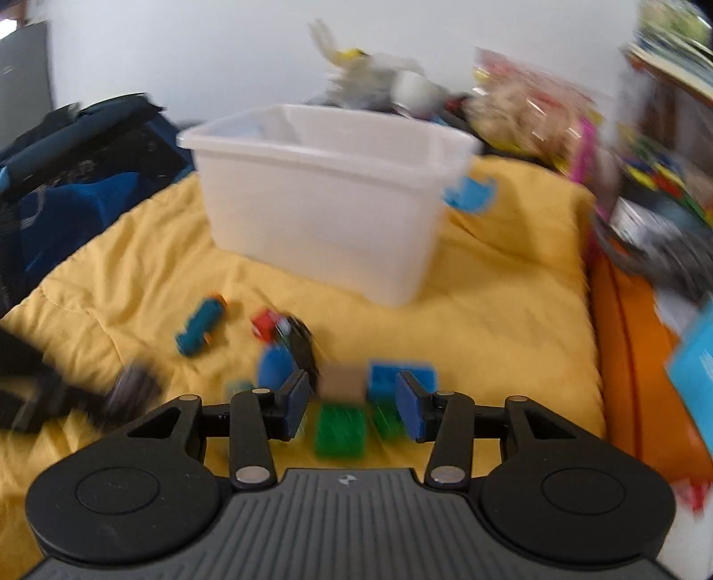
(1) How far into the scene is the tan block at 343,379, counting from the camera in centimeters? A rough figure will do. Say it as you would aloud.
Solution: twenty-two centimetres
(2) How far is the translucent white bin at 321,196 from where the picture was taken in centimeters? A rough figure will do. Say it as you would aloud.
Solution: twenty-six centimetres
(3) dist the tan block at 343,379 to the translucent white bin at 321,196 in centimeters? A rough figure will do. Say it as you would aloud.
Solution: fourteen centimetres
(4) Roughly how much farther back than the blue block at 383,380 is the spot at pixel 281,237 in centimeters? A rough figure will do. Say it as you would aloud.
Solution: eight centimetres
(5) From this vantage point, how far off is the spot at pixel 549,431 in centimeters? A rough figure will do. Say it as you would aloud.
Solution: seven centimetres
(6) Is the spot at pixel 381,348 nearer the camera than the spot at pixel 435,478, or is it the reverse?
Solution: the spot at pixel 435,478
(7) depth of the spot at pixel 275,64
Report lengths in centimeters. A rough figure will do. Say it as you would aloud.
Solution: sixty-nine centimetres
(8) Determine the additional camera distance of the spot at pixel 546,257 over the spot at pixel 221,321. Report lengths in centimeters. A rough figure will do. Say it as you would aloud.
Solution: five centimetres
